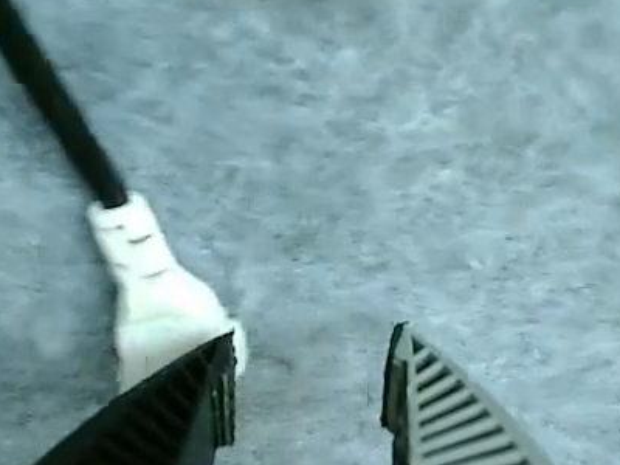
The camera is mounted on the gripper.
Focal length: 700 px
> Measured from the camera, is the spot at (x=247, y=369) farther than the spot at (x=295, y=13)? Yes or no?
yes
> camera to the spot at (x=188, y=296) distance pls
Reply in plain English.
The distance from the camera to the spot at (x=188, y=296) is 12.8 cm.
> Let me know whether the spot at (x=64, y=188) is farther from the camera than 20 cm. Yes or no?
no
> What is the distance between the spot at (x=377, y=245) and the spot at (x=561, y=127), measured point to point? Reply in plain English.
Measured point to point, the spot at (x=377, y=245) and the spot at (x=561, y=127) are 3.7 cm apart.
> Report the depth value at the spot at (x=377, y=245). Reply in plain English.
From where the picture was taken, the spot at (x=377, y=245) is about 13.0 cm away.
